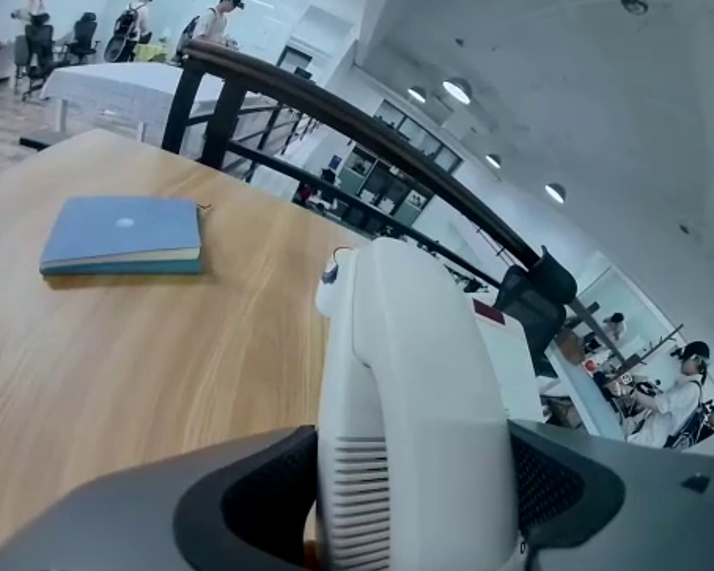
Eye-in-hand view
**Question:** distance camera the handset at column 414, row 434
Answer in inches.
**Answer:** 2.7 inches

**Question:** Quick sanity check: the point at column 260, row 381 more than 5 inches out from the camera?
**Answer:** Yes

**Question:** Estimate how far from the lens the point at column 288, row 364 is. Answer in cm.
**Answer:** 28.3 centimeters

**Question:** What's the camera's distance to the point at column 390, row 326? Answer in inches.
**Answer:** 3.6 inches

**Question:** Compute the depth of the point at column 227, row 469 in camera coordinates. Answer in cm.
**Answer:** 5.9 centimeters

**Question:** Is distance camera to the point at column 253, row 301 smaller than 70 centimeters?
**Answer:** Yes

